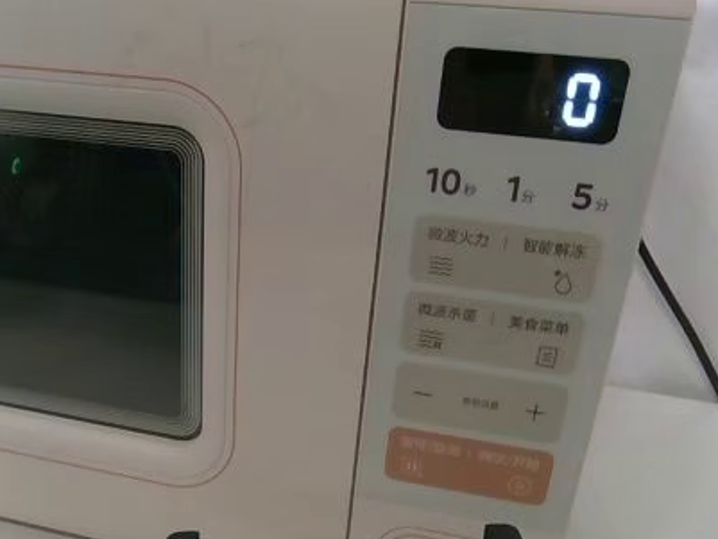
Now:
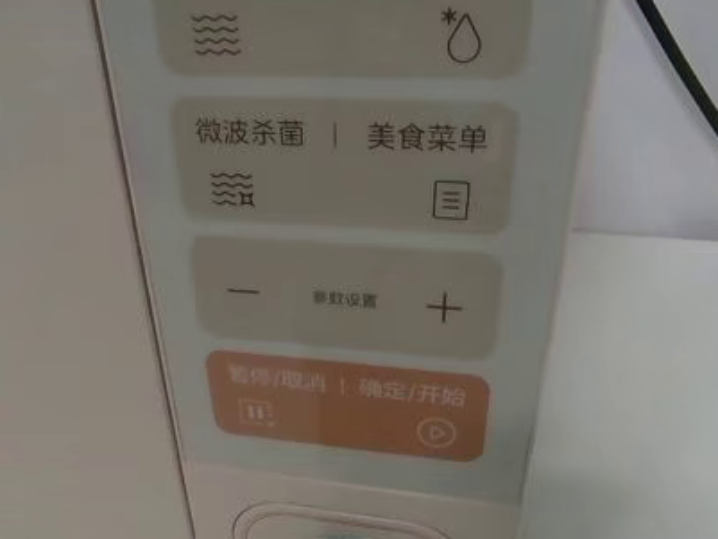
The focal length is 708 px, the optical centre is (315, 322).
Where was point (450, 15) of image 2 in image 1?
[558, 272]
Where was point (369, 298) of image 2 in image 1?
[494, 403]
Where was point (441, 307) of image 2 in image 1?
[533, 411]
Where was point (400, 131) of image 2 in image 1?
[526, 321]
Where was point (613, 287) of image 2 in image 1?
[599, 423]
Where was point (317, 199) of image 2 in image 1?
[476, 349]
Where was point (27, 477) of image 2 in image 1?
[238, 503]
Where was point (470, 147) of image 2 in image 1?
[559, 332]
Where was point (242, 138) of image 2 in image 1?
[442, 314]
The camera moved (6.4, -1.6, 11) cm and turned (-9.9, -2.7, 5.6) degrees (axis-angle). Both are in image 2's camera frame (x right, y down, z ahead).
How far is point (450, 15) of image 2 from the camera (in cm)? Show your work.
Match in image 1: (558, 272)
Lens distortion: small
Corrected for the turn = (558, 272) rotated by (9.9, 2.7, -5.6) degrees = (592, 118)
Shift in x = 592 − 450 = 142 px
Pixels from centre = 592 − 315 = 277 px
Depth = (focal length × move right − pixels from centre × move ahead) / shift = (708 × 6.4 − 277 × 11) / 142 = (4531.2 − 3047) / 142 = 1484.2 / 142 = 10.5 cm
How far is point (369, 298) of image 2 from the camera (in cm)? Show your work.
Match in image 1: (494, 403)
Lens distortion: small
Corrected for the turn = (494, 403) rotated by (9.9, 2.7, -5.6) degrees = (531, 261)
Shift in x = 531 − 369 = 162 px
Pixels from centre = 531 − 315 = 216 px
Depth = (focal length × move right − pixels from centre × move ahead) / shift = (708 × 6.4 − 216 × 11) / 162 = (4531.2 − 2376) / 162 = 2155.2 / 162 = 13.3 cm
